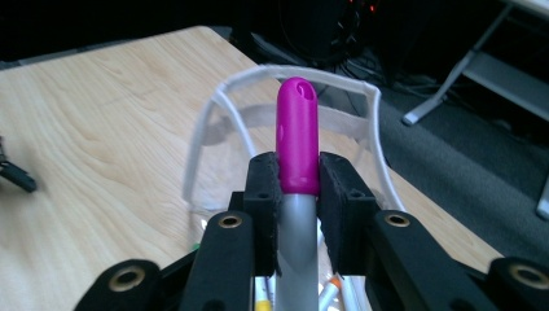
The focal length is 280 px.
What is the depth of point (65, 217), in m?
0.328
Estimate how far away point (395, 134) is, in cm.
153.6
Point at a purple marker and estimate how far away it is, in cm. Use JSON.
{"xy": [298, 103], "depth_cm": 9.4}
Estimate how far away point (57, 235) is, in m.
0.314
